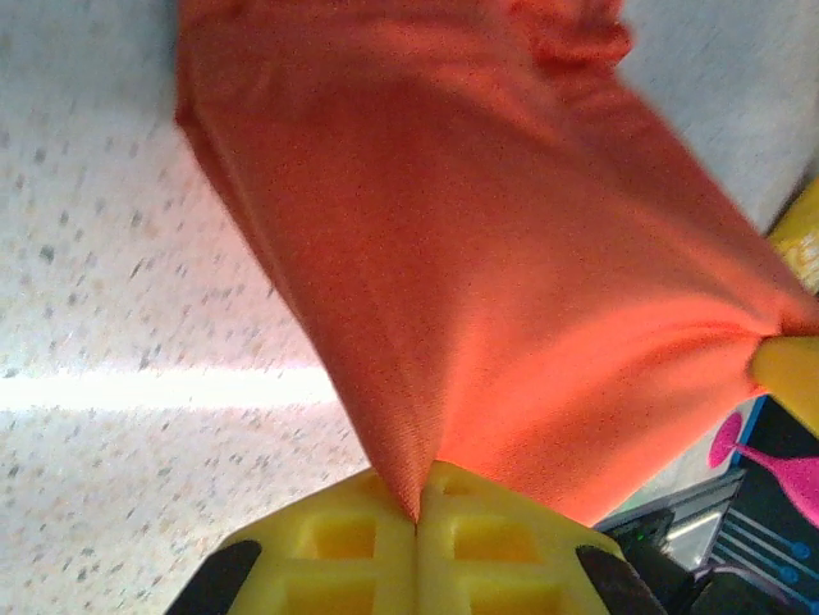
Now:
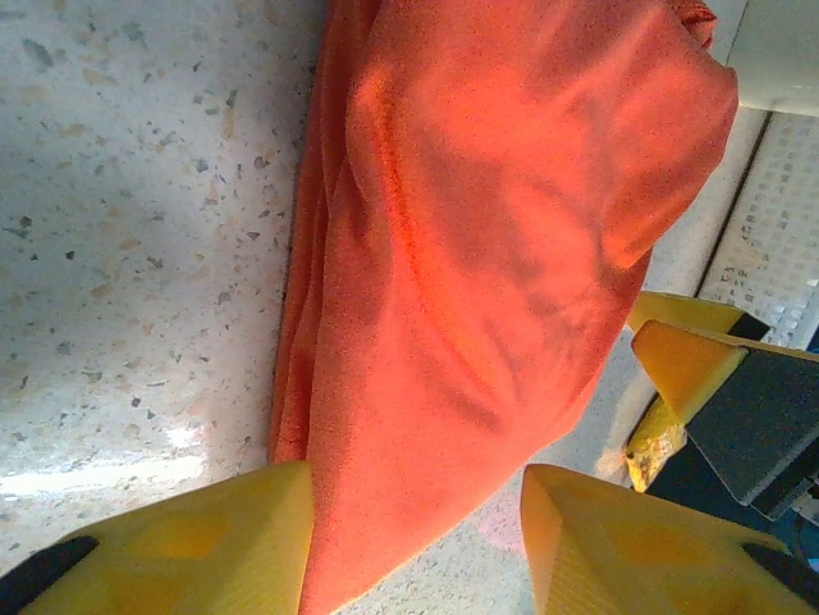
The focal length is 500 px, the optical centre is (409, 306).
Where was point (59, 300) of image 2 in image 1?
out of view
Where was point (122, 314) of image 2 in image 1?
out of view
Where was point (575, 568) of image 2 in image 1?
on the gripper
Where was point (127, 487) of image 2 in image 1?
out of view
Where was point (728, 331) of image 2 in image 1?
out of view
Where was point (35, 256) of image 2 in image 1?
out of view
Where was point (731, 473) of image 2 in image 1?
moved
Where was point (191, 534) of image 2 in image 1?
on the gripper
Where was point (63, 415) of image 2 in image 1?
out of view
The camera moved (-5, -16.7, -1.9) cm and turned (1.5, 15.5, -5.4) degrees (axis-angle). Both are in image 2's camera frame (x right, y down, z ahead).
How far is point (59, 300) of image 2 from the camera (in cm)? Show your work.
Same point in image 1: out of view, so can't triangulate
Estimated depth: about 8.8 cm
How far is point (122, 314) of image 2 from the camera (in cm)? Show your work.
Same point in image 1: out of view, so can't triangulate
Estimated depth: about 9.7 cm
